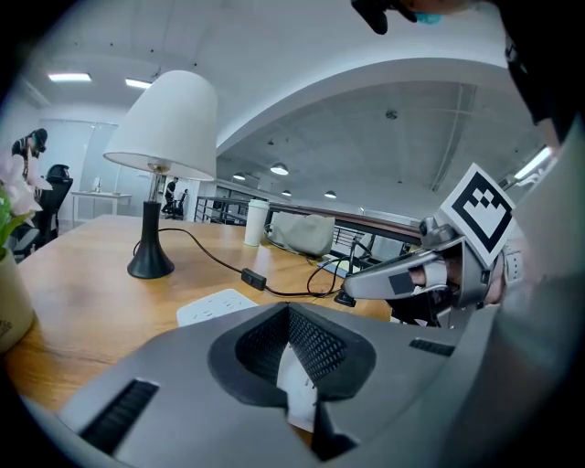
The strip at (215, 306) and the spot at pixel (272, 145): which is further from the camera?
The spot at pixel (272, 145)
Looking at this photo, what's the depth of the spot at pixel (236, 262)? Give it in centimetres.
~36.0 cm
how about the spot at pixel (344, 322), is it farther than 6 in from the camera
No
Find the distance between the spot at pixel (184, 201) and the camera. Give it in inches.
~146.5 in
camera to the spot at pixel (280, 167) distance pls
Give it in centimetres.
~357.2 cm
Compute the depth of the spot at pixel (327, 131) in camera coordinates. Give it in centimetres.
~251.7 cm
